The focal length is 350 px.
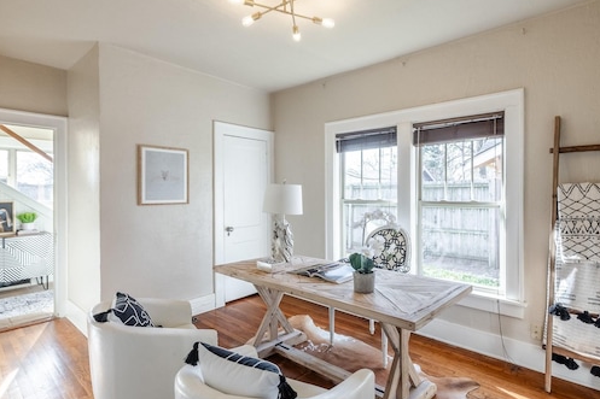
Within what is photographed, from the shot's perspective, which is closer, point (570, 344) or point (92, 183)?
point (570, 344)

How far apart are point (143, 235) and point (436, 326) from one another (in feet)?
9.47

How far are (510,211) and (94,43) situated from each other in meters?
3.80

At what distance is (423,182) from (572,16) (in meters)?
1.67

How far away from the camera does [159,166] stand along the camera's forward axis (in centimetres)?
357

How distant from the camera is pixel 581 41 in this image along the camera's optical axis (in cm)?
232

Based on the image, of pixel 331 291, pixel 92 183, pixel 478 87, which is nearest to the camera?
pixel 331 291

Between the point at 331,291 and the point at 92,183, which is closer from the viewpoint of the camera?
the point at 331,291

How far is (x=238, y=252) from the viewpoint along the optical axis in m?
4.31

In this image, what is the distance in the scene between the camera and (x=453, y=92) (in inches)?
117

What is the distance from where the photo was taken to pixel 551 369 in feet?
7.65

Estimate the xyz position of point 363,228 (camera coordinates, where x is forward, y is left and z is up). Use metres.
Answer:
(3.73, -0.70, -0.31)

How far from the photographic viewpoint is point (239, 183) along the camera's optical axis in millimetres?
4342

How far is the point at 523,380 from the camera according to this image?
7.88 ft

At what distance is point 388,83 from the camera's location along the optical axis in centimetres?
344

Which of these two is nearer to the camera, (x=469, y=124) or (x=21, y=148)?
(x=469, y=124)

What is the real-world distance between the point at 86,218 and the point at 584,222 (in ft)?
13.5

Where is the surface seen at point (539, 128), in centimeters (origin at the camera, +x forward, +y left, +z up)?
(252, -182, 54)

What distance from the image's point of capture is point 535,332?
254 cm

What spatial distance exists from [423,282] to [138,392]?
1.77m

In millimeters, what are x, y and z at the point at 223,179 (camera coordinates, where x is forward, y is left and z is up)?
(4162, 875, 242)

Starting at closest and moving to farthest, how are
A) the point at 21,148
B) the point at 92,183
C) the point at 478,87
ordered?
the point at 478,87 < the point at 92,183 < the point at 21,148

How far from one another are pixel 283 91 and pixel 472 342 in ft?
11.5
